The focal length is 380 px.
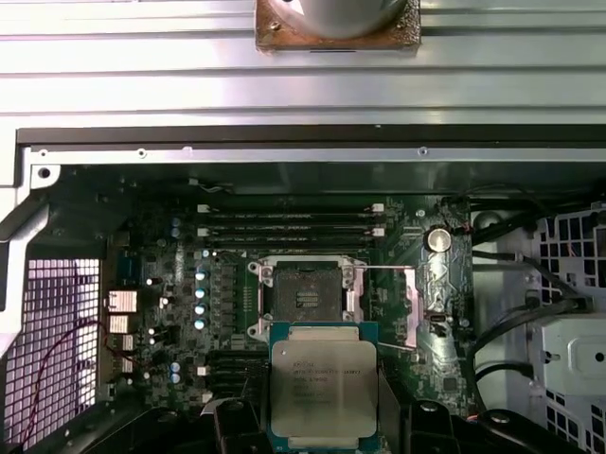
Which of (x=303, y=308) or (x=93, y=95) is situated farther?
(x=93, y=95)

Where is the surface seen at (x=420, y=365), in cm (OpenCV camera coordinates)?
(10.2, 11.5, 32.0)

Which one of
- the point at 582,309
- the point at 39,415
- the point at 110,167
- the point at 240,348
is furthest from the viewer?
the point at 240,348

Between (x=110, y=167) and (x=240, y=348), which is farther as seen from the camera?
(x=240, y=348)

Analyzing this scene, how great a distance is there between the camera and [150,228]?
0.33 meters

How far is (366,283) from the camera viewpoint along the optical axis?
12.78 inches

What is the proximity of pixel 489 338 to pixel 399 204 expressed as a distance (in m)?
0.13

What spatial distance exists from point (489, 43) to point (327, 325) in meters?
0.34

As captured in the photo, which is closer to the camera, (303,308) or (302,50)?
(303,308)

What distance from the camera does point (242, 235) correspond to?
1.079ft

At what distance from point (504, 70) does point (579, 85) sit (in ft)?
0.23

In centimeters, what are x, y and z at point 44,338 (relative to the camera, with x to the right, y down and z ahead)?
(-15.9, 6.6, 23.0)

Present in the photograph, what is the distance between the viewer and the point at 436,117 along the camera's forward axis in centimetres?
34.8

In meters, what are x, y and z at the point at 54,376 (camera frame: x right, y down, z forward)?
(-0.160, 0.095, 0.241)

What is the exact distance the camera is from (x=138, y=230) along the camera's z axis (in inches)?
13.07

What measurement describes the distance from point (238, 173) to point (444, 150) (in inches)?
5.64

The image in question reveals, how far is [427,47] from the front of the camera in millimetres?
353

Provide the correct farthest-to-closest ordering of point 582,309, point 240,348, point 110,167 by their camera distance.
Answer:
1. point 240,348
2. point 582,309
3. point 110,167

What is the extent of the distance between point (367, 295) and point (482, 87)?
22.3cm

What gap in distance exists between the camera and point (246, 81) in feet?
1.16

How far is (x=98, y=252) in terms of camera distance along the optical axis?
0.952 feet

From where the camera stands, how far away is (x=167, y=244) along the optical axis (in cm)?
33.1

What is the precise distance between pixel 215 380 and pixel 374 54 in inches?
12.94
